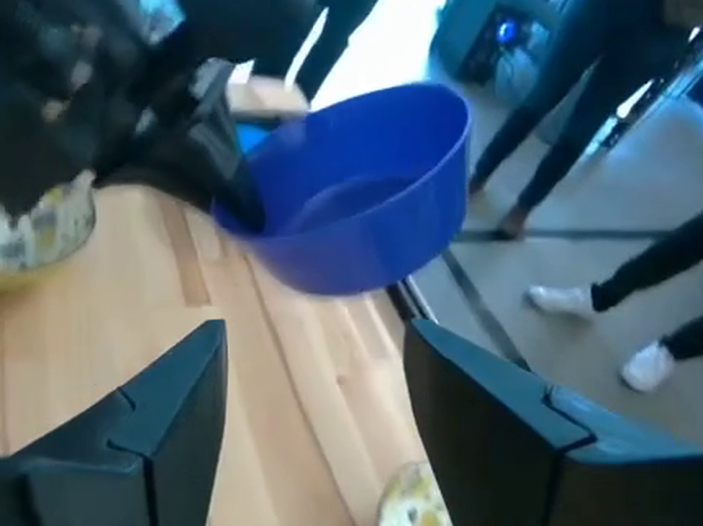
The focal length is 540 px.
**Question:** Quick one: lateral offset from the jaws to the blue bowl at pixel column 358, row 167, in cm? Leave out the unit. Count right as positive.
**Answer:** 3.2

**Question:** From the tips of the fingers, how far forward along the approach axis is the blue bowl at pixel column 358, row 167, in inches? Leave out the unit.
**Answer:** 7.4

